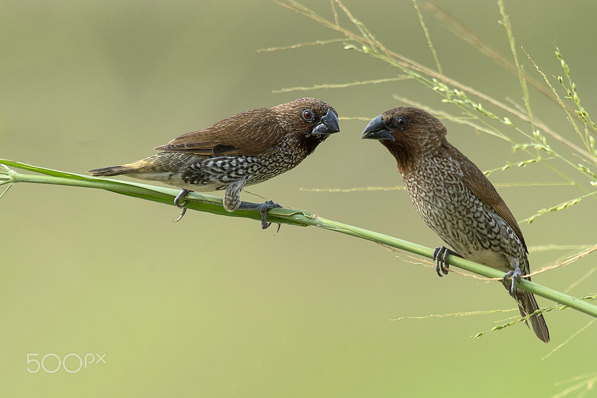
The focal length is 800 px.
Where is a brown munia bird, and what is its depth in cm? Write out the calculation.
Location: (238, 151)
Endpoints: (88, 172), (336, 123)
Span in the image = sqrt((336 - 88)^2 + (172 - 123)^2) = 253 px
Actual span: about 10.5 cm
Distance = focal length * actual span / span in the image = 800 * 10.5 / 253 = 33.2 cm
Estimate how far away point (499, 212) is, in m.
0.37
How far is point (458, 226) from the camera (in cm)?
36.1
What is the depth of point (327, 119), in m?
0.31
